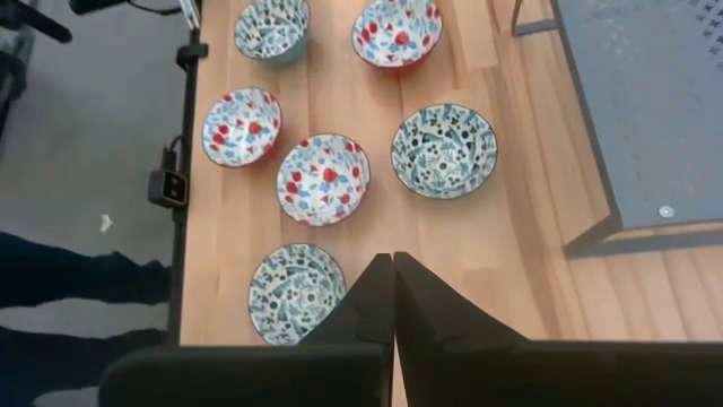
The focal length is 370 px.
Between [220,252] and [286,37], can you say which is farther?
[286,37]

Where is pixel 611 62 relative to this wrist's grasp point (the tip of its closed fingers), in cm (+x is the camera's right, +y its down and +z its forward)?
(20.5, -14.0, 20.0)

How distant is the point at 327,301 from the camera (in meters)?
0.45

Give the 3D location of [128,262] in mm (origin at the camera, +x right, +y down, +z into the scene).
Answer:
(-638, 157, 1007)

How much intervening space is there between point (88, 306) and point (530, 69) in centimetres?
166.2

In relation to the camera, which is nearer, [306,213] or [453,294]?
[453,294]

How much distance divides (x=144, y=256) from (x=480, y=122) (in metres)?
1.49

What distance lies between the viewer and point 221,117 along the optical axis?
525 mm

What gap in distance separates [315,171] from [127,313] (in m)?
1.25

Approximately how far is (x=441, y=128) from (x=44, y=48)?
2529 mm

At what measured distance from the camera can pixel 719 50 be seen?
0.957ft

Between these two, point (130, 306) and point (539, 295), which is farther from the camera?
point (130, 306)

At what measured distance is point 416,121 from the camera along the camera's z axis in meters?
0.45

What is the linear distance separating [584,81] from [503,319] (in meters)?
0.26

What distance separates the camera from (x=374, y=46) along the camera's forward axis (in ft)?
1.73

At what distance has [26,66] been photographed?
1994mm

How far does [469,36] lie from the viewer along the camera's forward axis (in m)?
0.52

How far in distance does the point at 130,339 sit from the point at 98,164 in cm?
107.1

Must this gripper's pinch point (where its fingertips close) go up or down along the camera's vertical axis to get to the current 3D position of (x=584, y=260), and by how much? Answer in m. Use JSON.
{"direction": "down", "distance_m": 0.043}

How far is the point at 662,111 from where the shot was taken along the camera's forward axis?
28.9 centimetres

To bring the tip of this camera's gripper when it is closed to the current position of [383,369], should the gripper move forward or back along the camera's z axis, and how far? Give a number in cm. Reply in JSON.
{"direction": "back", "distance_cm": 7.3}

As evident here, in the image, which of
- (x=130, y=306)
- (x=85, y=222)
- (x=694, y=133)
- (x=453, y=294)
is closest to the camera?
(x=453, y=294)

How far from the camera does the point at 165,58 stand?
176.8cm

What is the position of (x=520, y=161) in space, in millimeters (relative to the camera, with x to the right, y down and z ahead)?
(203, -56, 458)

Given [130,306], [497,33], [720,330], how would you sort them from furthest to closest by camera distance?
[130,306]
[497,33]
[720,330]

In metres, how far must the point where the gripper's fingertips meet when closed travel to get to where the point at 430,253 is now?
0.35

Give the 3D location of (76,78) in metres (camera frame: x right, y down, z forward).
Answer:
(-1.462, -0.660, 1.878)
